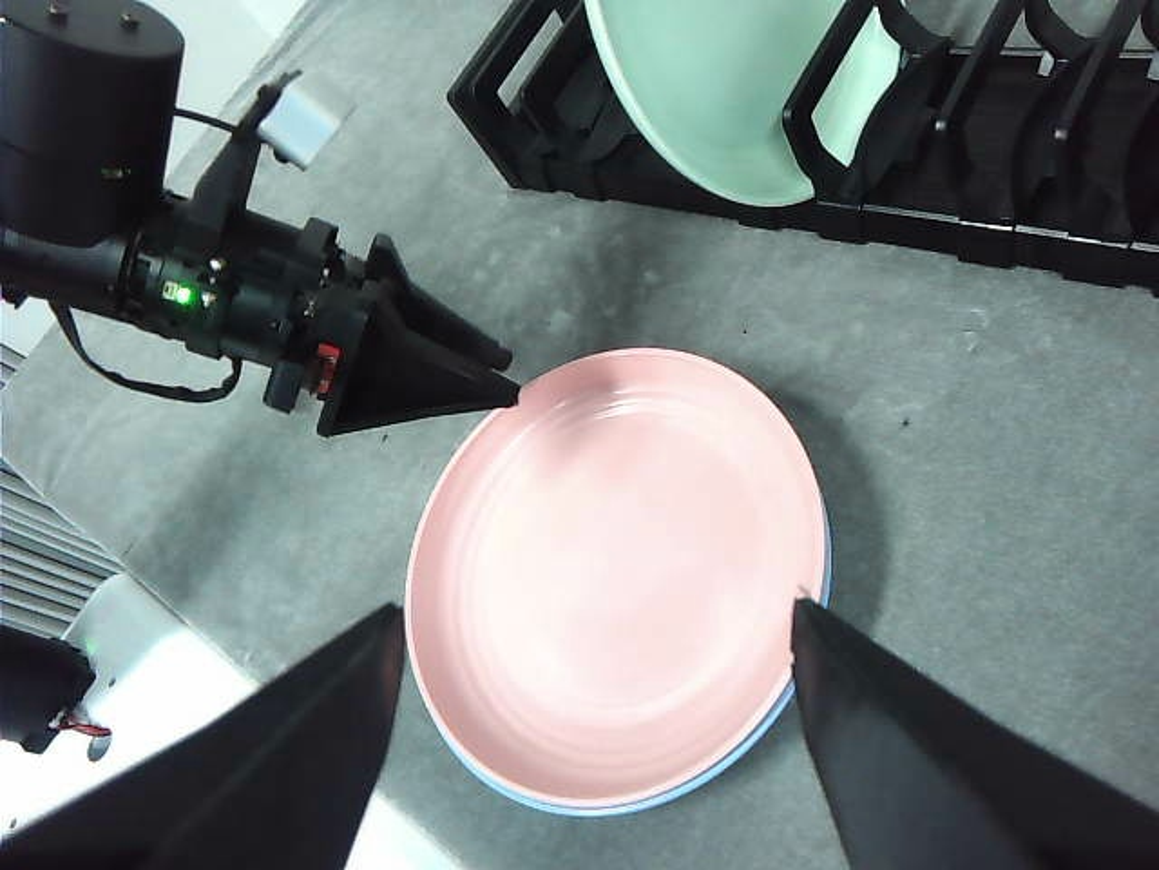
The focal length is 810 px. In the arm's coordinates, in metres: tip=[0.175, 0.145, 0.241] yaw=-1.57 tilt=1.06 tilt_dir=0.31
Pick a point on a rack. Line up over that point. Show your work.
Rack: at (1015, 218)
Going straight down, the gripper lands at: (901, 845)
Error right in the picture ≈ 0.102 m
Error up in the picture ≈ 0.229 m
Picture right, in the arm's axes = (cos(yaw), sin(yaw)) = (cos(-1.57), sin(-1.57)) = (0.001, -1.000)
Picture up, in the arm's axes = (-sin(yaw), cos(yaw)) = (1.000, 0.001)
Move = error right * picture right + error up * picture up = 0.102 * (0.001, -1.000) + 0.229 * (1.000, 0.001) = (0.229, -0.102) m
Goal = tip + move = (0.175, 0.145) + (0.229, -0.102) = (0.404, 0.043) m
Distance to move = sqrt(0.229^2 + (-0.102)^2) = 0.251 m
Already lined up (within 0.02 m)? 0.251 >= 0.02, so no
